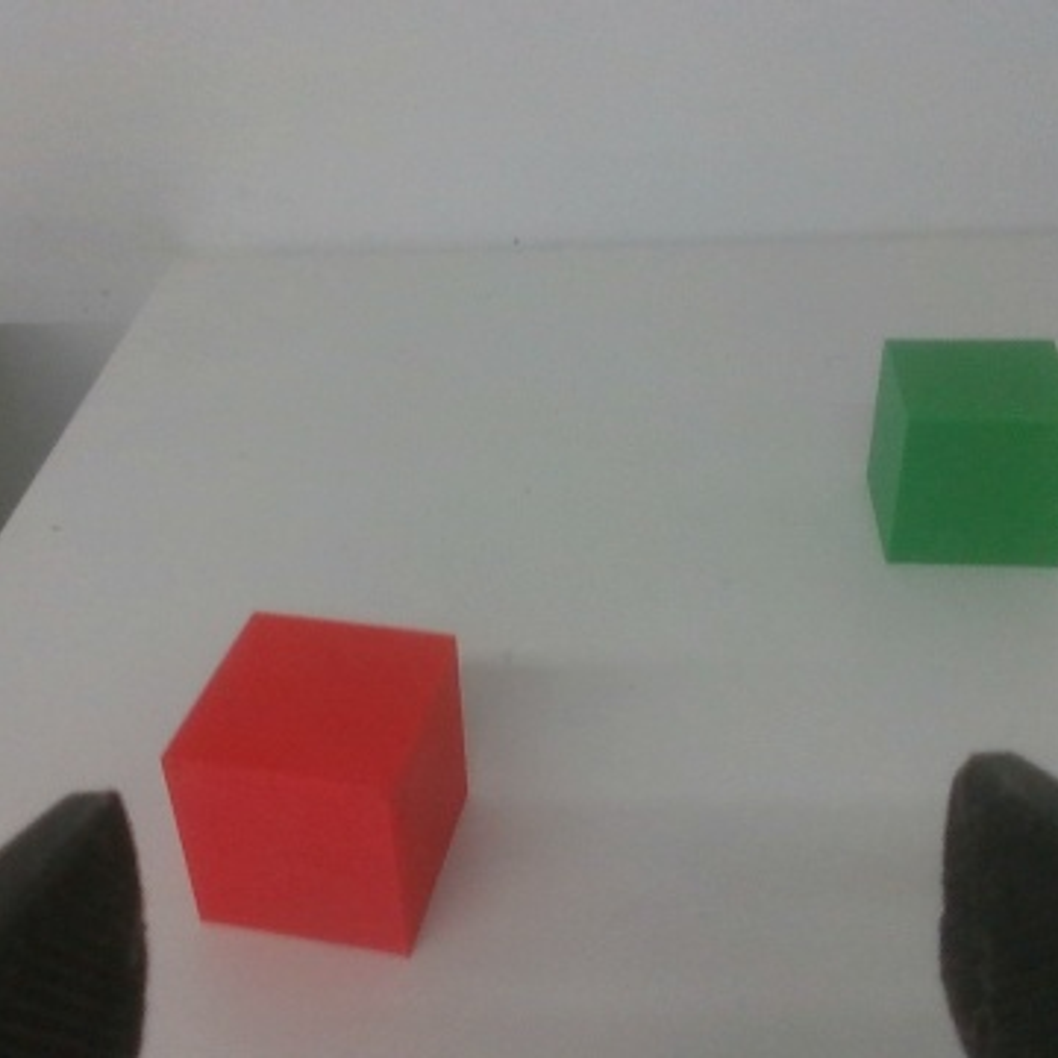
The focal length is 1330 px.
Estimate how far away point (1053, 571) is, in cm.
39.7
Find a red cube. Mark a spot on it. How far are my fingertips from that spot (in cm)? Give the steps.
Where the fingertips would meet: at (568, 854), depth ≈ 11.9 cm
Red cube: at (318, 745), depth ≈ 27.7 cm
Ahead = object depth − fingertip depth = 27.7 − 11.9 = 15.8 cm
Right of the fingertips ≈ -4.7 cm
Down from the fingertips ≈ 1.5 cm
Straight-line distance = √(ahead² + right² + down²) = √(15.8² + (-4.7)² + 1.5²) = 16.6 cm
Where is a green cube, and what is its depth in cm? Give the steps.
Position in the image: (985, 421)
Edge pixels: (977, 564), (982, 343)
Apparent size = √((982 − 977)² + (564 − 343)²) = 221 px
True size ≈ 6.8 cm
Depth = focal length × true size ÷ apparent size = 1330 × 6.8 ÷ 221 = 40.9 cm
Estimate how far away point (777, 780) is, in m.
0.332
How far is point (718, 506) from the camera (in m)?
0.436
